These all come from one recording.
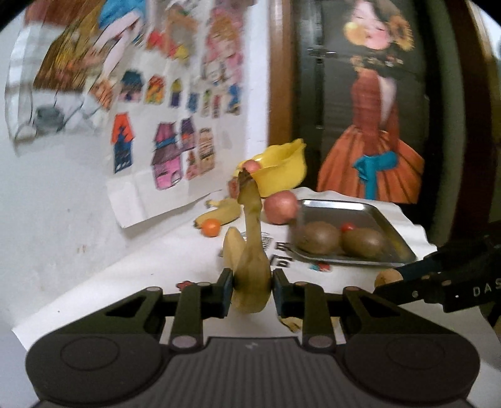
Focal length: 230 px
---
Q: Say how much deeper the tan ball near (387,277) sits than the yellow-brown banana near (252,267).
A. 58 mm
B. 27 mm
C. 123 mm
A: B.
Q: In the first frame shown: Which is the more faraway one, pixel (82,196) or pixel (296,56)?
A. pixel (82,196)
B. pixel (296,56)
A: B.
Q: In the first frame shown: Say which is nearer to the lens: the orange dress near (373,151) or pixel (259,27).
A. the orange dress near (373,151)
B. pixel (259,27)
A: B.
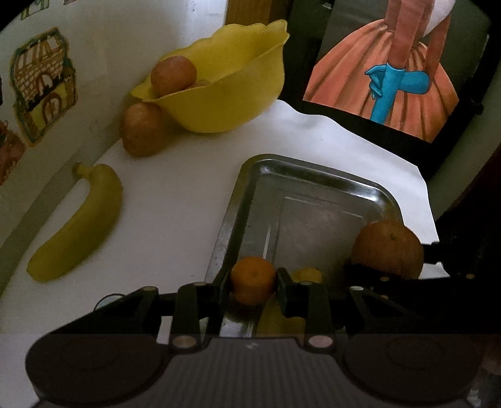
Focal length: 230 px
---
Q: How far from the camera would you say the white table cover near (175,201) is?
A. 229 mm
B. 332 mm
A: A.
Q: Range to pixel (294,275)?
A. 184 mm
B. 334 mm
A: A.
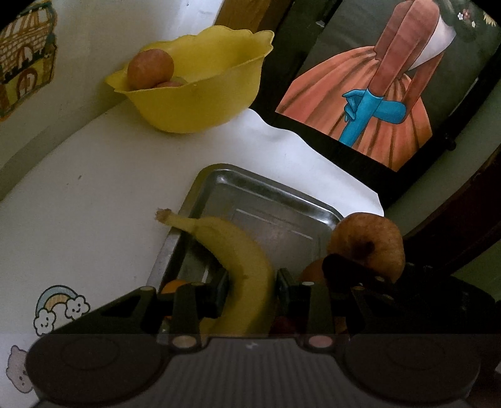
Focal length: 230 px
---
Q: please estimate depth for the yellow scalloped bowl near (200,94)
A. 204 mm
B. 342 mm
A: A.
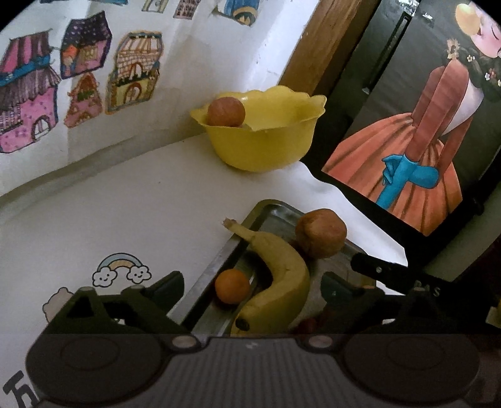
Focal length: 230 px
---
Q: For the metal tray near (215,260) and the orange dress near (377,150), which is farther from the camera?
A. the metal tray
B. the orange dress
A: B.
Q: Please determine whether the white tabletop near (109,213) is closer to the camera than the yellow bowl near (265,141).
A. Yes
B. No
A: A.
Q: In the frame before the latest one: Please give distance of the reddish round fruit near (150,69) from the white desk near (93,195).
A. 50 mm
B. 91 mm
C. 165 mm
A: C.
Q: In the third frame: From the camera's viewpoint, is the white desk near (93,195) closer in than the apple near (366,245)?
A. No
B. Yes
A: A.
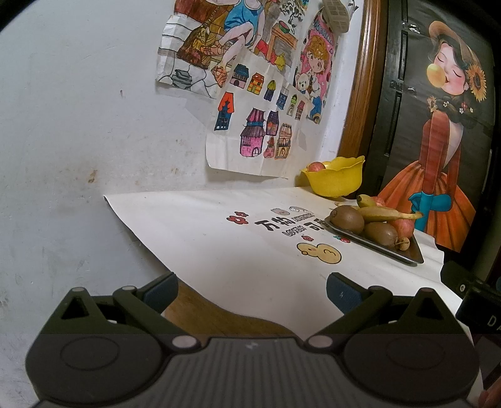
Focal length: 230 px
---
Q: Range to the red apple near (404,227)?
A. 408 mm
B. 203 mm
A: A.
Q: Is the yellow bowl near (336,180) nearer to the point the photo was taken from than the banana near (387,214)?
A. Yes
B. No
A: B.
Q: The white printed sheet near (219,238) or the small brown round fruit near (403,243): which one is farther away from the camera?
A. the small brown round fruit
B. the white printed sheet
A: A.
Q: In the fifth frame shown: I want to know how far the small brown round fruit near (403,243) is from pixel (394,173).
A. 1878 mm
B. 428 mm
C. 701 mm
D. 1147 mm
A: C.
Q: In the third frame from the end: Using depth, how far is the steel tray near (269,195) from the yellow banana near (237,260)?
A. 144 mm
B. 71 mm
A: A.
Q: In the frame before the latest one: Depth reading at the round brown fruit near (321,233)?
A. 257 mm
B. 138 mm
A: A.
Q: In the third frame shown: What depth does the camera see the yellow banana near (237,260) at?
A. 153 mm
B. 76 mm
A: A.
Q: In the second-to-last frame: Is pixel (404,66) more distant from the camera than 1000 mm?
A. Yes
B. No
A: B.
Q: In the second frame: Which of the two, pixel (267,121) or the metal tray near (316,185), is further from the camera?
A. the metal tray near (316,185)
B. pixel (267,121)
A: B.
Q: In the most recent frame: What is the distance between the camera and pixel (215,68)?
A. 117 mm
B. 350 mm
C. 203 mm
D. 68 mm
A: B.
